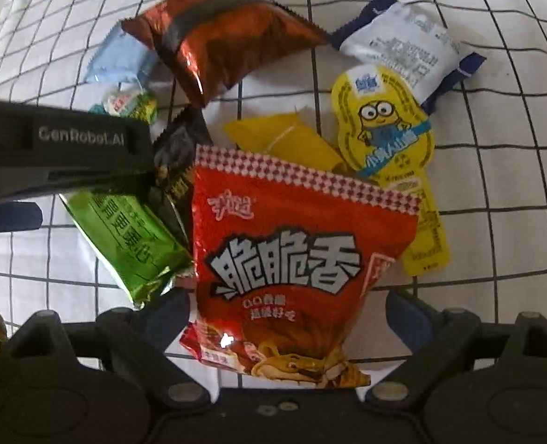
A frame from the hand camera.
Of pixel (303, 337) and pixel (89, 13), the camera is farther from pixel (89, 13).
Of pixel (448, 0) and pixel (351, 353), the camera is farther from pixel (448, 0).
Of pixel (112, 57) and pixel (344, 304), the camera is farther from pixel (112, 57).
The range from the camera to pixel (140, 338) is 7.6 cm.
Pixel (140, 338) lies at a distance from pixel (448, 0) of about 27.8 cm.
